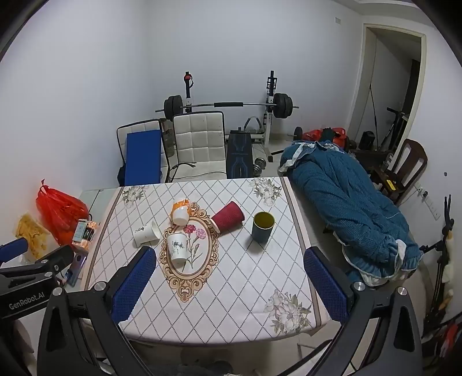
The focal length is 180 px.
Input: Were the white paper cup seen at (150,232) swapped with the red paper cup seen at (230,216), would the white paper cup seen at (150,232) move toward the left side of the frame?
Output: No.
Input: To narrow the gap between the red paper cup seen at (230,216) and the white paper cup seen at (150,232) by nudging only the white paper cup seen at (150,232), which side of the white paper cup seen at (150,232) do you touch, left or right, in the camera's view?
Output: Left.
